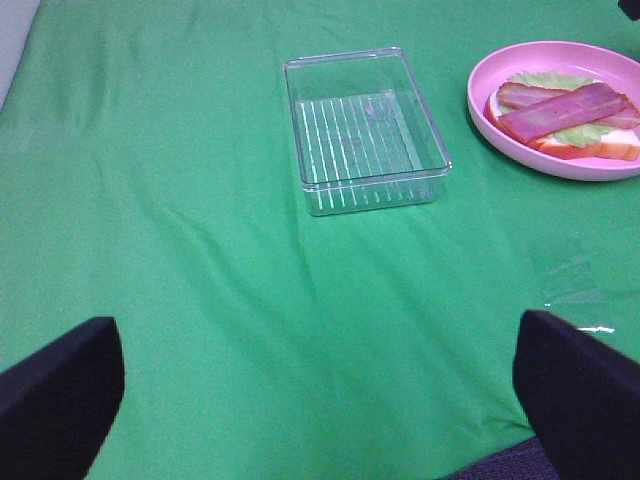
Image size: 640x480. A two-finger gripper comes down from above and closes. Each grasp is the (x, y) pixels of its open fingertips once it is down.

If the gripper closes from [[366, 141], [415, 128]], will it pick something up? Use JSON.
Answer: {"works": false, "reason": "finger_hits_object"}

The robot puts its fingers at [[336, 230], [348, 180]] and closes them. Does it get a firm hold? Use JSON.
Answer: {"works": true}

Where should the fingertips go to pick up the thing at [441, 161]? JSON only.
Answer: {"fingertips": [[395, 132], [440, 120]]}

